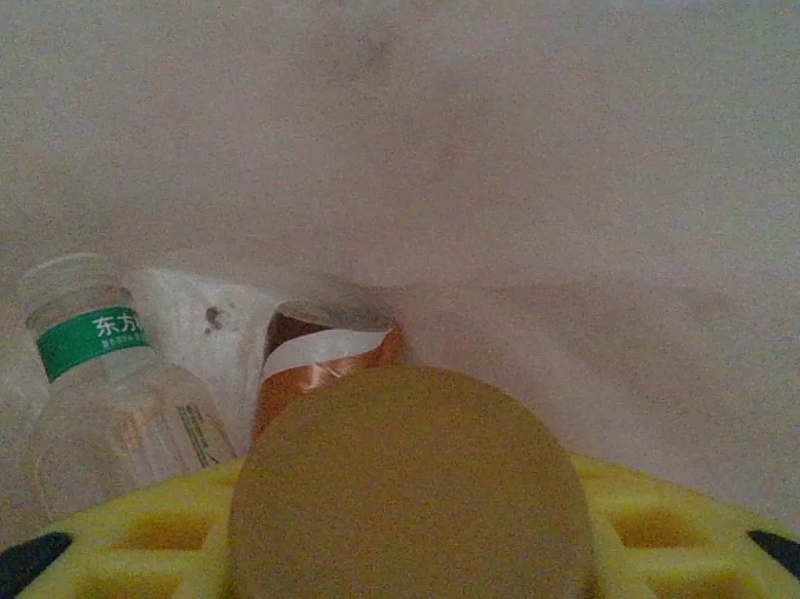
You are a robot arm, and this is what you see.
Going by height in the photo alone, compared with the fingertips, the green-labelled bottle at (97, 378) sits higher.
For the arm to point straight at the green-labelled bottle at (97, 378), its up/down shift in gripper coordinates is 5.6 cm down.
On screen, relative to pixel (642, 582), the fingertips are higher.
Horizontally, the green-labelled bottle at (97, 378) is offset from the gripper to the left.
